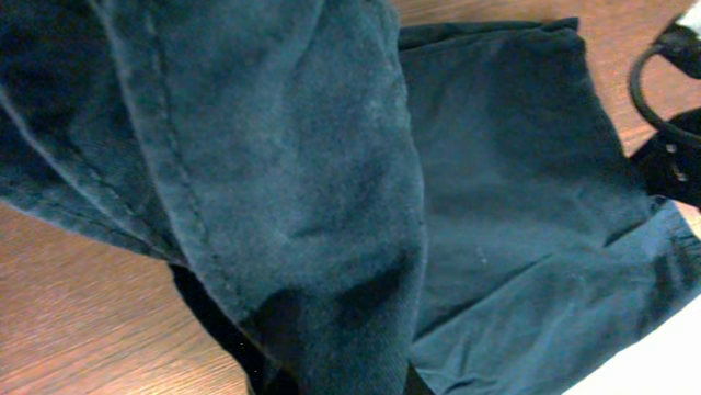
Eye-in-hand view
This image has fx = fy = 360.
When the spot at pixel column 544, row 144 and the spot at pixel column 431, row 354 are compared by distance to the camera, the closer is the spot at pixel column 431, row 354.
The spot at pixel column 622, row 376 appears at a camera distance of two hundred eighty-five millimetres.
In this image, the depth of the spot at pixel column 424, row 85 is roughly two hundred eighty-one millimetres.
In this photo, of the spot at pixel column 625, row 148 and the spot at pixel column 528, row 328, the one closer to the camera is the spot at pixel column 528, row 328.
The spot at pixel column 524, row 289 has a depth from the camera of two hundred seventy-six millimetres.
